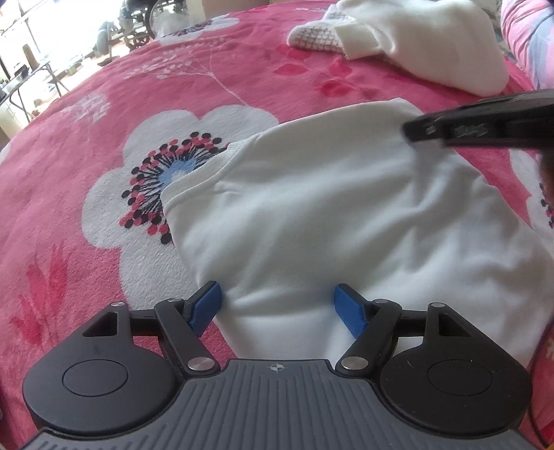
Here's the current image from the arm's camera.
Question: What depth does the camera see the spot at (139, 364) at? Measure in centimeters. Tell me briefly.
Answer: About 5.4cm from the camera.

Question: So which is further, the spot at (384, 51) or the spot at (402, 120)? Answer in a sentence.
Answer: The spot at (384, 51) is deeper.

Question: Depth reading at the spot at (464, 54)? Measure in centimeters. Answer in a sentence.
Answer: That's 27.4cm.

Question: hey which is further back, the spot at (364, 105) or the spot at (193, 160)
Answer in a sentence.
Answer: The spot at (193, 160), it's more distant.

Question: camera to the spot at (113, 72) distance pls
Measure in centimeters. Tell me briefly.
Answer: 38.8cm.

